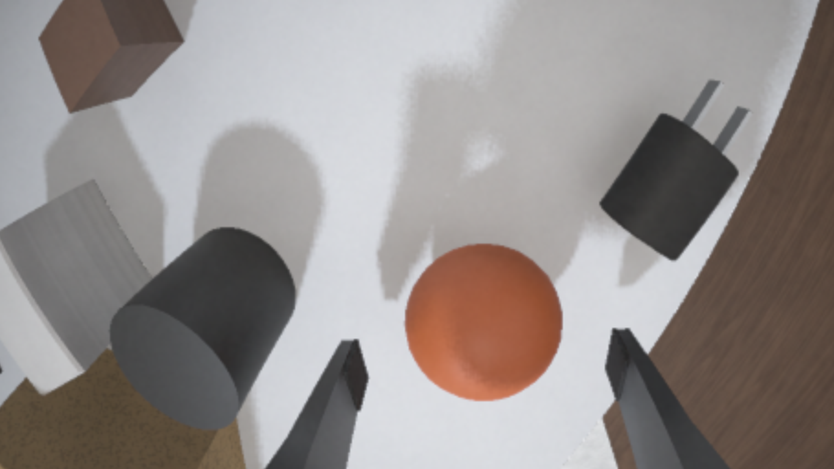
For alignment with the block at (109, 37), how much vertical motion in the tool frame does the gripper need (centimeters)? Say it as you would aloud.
ten centimetres up
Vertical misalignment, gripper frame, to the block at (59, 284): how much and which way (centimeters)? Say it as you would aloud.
three centimetres up
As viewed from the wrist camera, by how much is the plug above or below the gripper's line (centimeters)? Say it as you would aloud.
five centimetres up
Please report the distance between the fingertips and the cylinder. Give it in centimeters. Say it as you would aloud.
eight centimetres
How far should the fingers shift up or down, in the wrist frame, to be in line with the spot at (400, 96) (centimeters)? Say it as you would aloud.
seven centimetres up
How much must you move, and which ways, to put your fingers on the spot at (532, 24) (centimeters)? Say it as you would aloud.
one centimetre right, nine centimetres up and three centimetres forward
